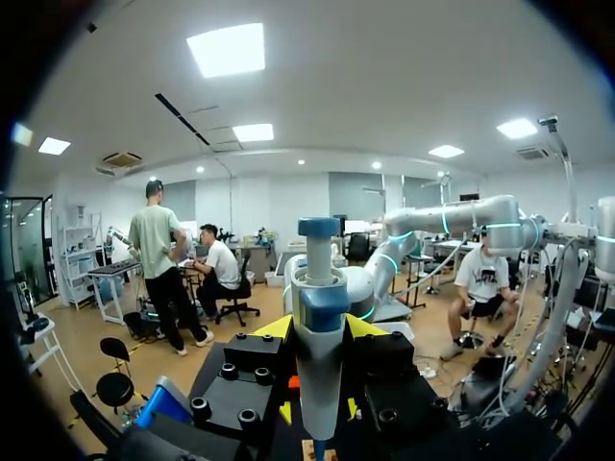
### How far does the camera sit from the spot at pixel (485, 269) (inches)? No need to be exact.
52 inches

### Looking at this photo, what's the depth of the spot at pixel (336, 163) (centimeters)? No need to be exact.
459 centimeters

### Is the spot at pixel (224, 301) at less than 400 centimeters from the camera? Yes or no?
yes

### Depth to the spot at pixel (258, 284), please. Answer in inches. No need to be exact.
151 inches

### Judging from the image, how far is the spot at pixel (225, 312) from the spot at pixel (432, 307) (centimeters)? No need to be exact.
287 centimeters

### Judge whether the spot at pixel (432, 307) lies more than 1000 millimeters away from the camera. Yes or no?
yes

